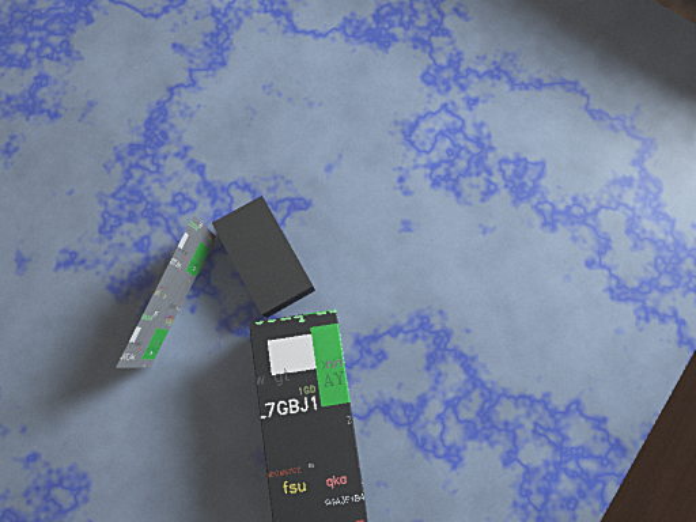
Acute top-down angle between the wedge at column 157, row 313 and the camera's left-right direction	66 deg
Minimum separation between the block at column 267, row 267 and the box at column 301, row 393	7 mm
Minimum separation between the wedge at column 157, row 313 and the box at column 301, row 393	71 mm
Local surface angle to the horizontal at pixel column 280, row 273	0 deg
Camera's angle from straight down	11 deg
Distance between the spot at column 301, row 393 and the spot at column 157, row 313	131 mm
